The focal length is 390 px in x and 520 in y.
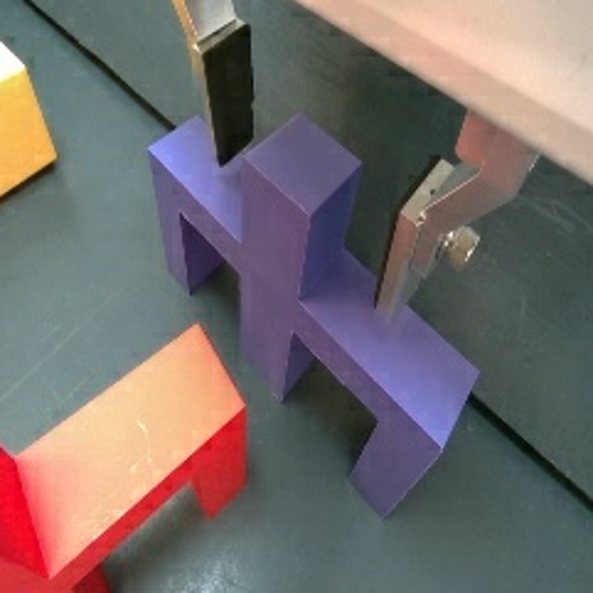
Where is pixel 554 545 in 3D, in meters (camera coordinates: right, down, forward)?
(0.121, 0.088, 0.184)

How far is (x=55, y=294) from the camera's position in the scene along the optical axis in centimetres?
21.2

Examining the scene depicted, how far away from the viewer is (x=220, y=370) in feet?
0.425

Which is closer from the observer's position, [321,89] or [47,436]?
[47,436]

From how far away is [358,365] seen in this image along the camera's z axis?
0.138m

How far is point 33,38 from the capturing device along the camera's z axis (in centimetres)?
32.4

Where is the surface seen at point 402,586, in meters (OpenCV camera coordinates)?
(0.046, 0.095, 0.168)

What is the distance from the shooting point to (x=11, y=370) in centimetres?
18.9

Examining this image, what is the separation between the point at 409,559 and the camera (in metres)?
0.173

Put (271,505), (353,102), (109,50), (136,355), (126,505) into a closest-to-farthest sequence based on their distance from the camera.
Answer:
(126,505) → (271,505) → (136,355) → (353,102) → (109,50)

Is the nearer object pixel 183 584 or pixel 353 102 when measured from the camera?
pixel 183 584

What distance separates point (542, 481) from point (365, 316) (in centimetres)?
12.8

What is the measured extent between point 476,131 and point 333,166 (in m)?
0.052

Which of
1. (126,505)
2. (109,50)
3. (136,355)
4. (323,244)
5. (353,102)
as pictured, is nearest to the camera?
(126,505)

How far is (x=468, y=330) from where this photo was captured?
0.672 feet

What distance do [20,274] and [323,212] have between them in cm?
19.1

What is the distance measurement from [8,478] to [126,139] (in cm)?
22.4

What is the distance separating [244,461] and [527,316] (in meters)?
0.148

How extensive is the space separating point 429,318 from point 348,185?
10.2 centimetres

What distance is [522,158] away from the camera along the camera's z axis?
87 millimetres

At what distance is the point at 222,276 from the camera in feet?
0.762

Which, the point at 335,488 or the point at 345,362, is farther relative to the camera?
the point at 335,488

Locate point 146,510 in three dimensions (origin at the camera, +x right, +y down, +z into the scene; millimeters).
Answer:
(-45, 49, 114)
